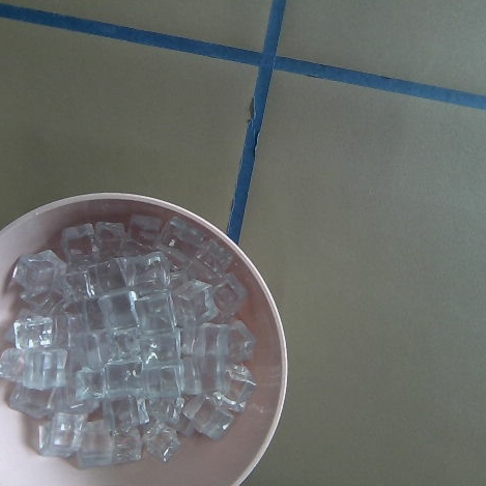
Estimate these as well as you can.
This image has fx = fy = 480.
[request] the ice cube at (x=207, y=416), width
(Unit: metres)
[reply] 0.033m
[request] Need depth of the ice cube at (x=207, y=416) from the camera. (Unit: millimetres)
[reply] Approximately 329mm.
